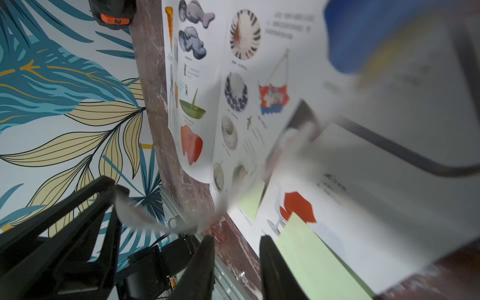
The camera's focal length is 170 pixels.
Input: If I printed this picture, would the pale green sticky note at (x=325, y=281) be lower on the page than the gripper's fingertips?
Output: Yes
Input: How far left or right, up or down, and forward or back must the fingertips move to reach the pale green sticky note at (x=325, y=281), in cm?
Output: Right by 6.7 cm, down by 5.3 cm, forward by 0.9 cm
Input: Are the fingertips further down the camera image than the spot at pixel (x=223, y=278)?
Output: No
